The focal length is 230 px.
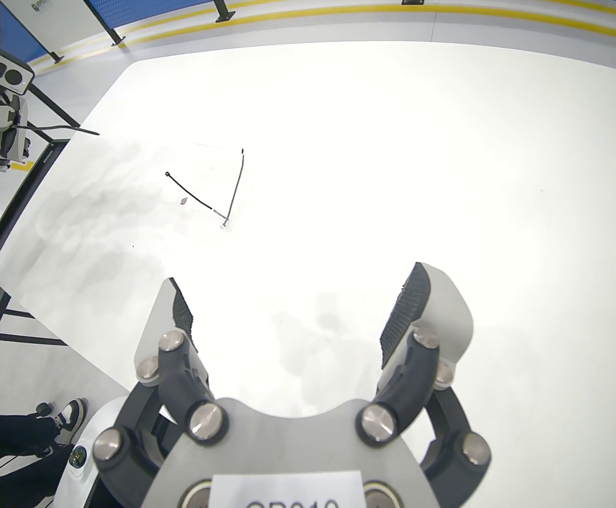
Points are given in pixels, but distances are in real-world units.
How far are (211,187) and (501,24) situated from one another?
1.60m

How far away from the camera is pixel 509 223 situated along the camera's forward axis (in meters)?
0.24

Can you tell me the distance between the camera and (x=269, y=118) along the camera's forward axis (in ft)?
1.26

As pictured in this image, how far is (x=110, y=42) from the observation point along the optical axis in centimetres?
140.0

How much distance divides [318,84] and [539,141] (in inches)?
12.63

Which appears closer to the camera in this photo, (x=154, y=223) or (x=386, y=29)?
(x=154, y=223)

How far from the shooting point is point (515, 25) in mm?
1011

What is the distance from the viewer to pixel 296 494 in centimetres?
4.5

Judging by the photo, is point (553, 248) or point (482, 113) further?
point (482, 113)

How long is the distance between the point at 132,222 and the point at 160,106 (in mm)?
257

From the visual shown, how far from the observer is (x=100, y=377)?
2.376 feet

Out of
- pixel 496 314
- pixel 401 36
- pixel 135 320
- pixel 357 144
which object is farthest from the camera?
pixel 401 36

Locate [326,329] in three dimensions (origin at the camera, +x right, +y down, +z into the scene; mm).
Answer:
(19, 88, 232)

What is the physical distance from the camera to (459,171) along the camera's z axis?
0.27 m

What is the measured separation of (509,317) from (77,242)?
1.842 ft

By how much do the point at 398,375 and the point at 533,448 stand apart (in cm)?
21.4

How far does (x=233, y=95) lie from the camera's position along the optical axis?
0.42 m

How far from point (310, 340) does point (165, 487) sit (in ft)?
0.64

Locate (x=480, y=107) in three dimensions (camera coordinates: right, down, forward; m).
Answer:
(0.232, -0.178, 0.303)

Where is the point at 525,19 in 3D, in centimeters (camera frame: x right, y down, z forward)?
(108.4, -109.7, 102.1)

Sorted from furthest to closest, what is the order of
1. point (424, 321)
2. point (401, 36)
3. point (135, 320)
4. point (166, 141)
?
point (401, 36) → point (166, 141) → point (135, 320) → point (424, 321)

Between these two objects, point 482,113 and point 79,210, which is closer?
point 482,113

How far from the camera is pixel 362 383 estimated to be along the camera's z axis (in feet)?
0.68
